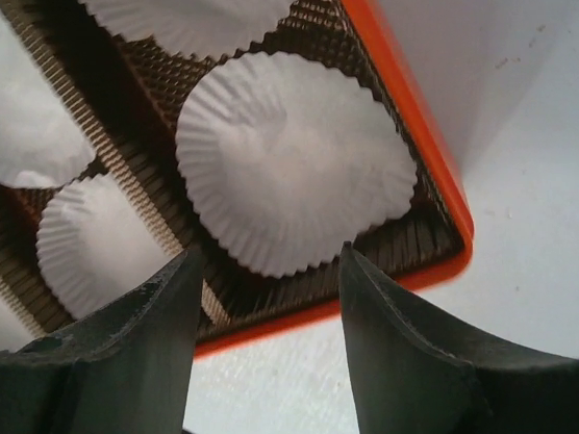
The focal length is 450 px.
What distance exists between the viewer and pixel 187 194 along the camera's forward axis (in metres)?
0.20

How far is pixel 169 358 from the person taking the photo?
0.332ft

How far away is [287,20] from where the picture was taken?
0.17 meters

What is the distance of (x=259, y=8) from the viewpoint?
0.548 ft

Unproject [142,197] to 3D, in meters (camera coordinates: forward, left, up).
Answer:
(0.184, 0.061, 0.008)

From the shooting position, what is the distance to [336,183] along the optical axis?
18.5 centimetres

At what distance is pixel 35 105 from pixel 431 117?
181 mm

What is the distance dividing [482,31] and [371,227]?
0.277 feet

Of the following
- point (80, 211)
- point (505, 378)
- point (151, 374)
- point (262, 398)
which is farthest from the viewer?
point (262, 398)

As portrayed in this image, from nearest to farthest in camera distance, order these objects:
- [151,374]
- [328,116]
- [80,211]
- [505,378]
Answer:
[505,378], [151,374], [328,116], [80,211]

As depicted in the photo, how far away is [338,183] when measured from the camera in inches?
7.29

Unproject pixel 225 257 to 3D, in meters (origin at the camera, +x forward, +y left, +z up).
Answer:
(0.202, 0.029, -0.018)

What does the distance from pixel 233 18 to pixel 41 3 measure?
0.08 metres

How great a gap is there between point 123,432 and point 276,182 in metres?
0.13

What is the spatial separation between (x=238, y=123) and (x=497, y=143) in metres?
0.10

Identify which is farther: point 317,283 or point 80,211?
point 80,211

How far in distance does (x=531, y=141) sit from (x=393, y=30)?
6.9 cm

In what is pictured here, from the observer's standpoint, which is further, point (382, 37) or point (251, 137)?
point (251, 137)

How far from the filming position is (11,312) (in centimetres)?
23.1

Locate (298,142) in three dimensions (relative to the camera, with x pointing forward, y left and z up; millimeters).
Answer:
(183, -3, 31)

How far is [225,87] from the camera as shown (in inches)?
7.07

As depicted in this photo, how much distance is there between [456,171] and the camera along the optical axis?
188 millimetres
